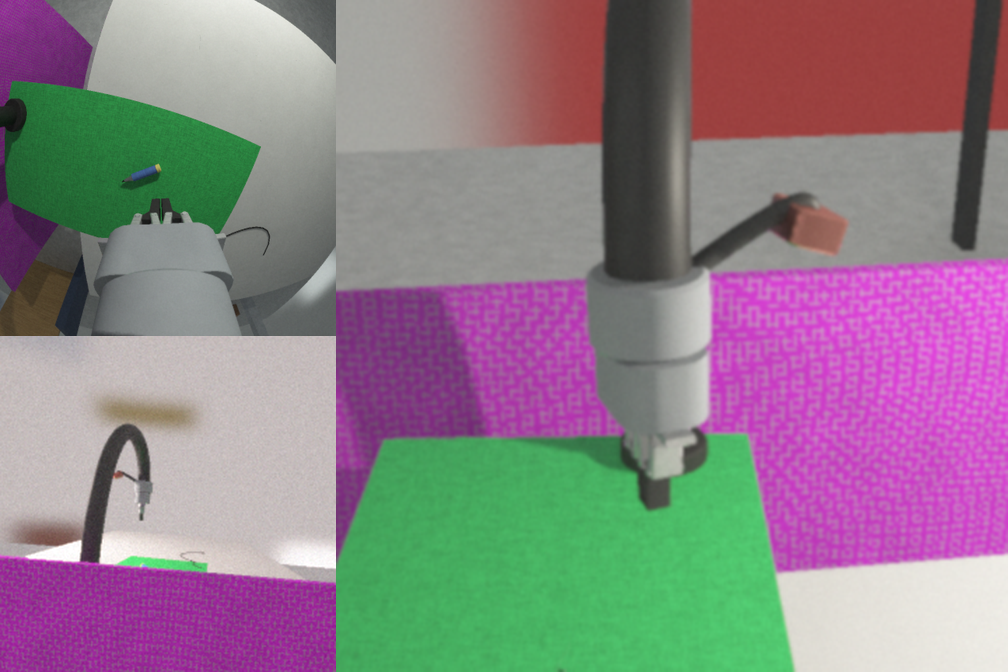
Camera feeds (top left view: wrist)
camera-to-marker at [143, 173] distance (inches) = 14.1
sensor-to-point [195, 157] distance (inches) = 14.8
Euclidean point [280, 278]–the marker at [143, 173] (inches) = 38.3
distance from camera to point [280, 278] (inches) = 25.4
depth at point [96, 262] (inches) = 18.2
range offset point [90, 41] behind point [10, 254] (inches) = 17.0
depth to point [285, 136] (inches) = 14.9
